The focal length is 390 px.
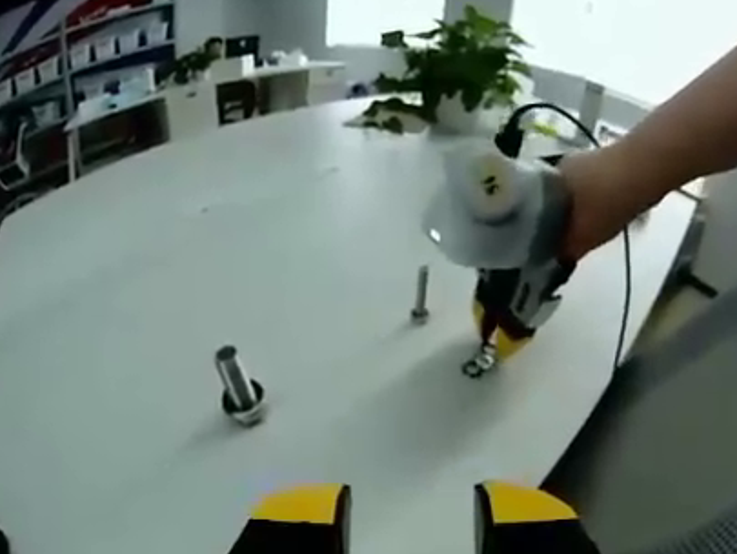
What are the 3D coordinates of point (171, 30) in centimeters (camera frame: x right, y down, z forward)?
(-260.8, -322.4, 375.7)

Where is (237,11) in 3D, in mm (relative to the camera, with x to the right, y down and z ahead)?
(-1853, -3602, 4101)

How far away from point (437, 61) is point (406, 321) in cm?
75.3

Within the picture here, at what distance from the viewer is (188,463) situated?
244 millimetres

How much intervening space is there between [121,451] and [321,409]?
179mm

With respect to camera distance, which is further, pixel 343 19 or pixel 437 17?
pixel 343 19

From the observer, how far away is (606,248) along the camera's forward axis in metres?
0.505

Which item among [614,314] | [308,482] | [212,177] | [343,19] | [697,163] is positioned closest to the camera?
[697,163]

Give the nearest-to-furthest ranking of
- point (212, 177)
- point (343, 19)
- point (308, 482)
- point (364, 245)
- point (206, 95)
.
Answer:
point (308, 482)
point (364, 245)
point (212, 177)
point (206, 95)
point (343, 19)

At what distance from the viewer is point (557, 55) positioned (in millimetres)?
1970

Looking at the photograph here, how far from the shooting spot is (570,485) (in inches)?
9.18

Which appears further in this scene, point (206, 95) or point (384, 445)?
point (206, 95)

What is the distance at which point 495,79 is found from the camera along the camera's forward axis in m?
0.848

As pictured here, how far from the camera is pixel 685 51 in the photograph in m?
1.321

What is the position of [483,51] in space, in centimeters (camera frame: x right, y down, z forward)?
(27.4, -58.3, 83.5)

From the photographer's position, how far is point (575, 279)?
434mm

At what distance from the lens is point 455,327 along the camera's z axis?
365mm

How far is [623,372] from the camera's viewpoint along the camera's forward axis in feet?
1.031

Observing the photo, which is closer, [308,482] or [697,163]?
[697,163]

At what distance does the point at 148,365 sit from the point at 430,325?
0.923 ft

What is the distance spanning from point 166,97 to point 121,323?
2.708m

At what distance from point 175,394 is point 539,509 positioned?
1.018 ft

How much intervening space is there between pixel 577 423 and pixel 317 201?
0.477 meters
